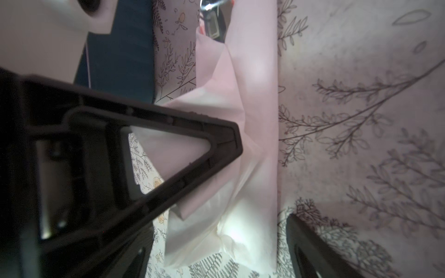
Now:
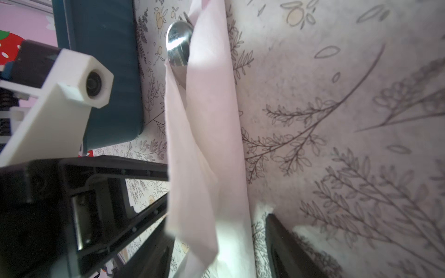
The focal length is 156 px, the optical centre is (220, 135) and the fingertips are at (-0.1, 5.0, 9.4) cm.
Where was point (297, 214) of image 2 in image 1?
[342, 200]
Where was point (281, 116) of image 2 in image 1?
[336, 92]
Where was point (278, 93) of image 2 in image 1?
[335, 66]
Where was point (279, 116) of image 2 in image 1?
[334, 92]
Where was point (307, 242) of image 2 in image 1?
[350, 230]
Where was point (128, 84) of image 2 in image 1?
[139, 52]
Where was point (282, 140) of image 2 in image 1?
[334, 120]
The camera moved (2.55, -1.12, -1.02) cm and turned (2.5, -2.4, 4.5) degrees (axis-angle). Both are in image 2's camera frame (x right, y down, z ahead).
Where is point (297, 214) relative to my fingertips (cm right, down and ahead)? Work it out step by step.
Match in image 1: (342, 200)
Lens distortion: small
With the camera's turn undone = (342, 200) rotated by (-2.5, 2.4, -4.5) degrees = (361, 200)
Parallax in x = 361 - 297 = 64 px
Pixels from centre = 361 - 220 = 141 px
Depth = (focal length * move right - pixels from centre * move ahead) / parallax = (156 * 2.55 - 141 * (-1.02)) / 64 = (397.8 - (-143.82)) / 64 = 541.62 / 64 = 8.5 cm
Right of the camera ~ 4.2 cm
Down from the camera ~ 4.0 cm
From the fingertips = (right, down, depth) - fingertips = (4.2, 4.0, 8.5) - (-0.1, 5.0, 9.4) = (4.3, -1.0, -0.9) cm
If I closed now, would that point be between the fingertips? maybe
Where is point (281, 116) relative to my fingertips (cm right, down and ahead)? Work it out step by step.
Match in image 1: (336, 92)
Lens distortion: small
With the camera's turn undone = (336, 92) rotated by (-2.5, 2.4, -4.5) degrees = (341, 89)
Parallax in x = 341 - 281 = 60 px
Pixels from centre = 341 - 220 = 121 px
Depth = (focal length * move right - pixels from centre * move ahead) / parallax = (156 * 2.55 - 121 * (-1.02)) / 60 = (397.8 - (-123.42)) / 60 = 521.22 / 60 = 8.7 cm
Right of the camera = (x - centre x) * depth / focal length = (281 - 220) * 8.7 / 156 = 3.4 cm
Down from the camera = (y - centre y) * depth / focal length = (116 - 135) * 8.7 / 156 = -1.1 cm
From the fingertips = (right, down, depth) - fingertips = (3.4, -1.1, 8.7) - (-0.1, 5.0, 9.4) = (3.5, -6.1, -0.7) cm
If I closed now, would that point be between the fingertips? no
